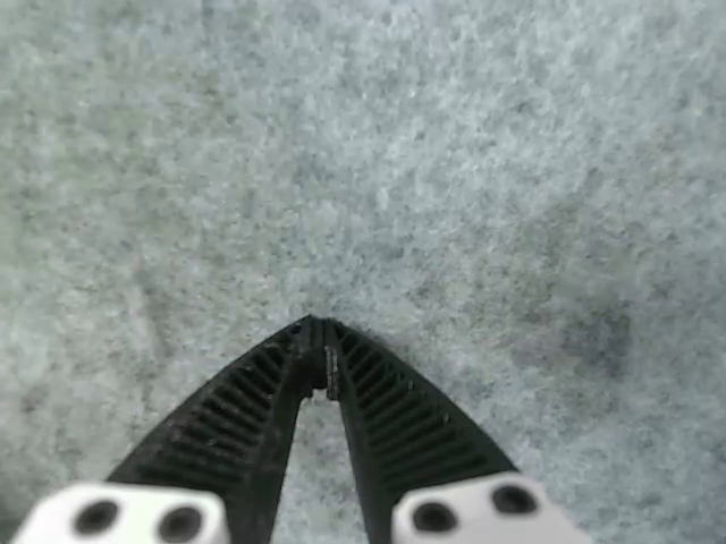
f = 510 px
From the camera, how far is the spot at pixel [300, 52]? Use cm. ~9.7 centimeters
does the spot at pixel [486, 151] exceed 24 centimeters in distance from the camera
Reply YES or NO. NO
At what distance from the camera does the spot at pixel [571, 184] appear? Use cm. ~10.5 centimeters
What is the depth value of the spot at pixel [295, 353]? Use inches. ~4.3 inches
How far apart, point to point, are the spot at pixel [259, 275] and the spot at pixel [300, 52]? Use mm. ~47 millimeters
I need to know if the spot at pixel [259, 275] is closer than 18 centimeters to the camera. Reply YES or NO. YES
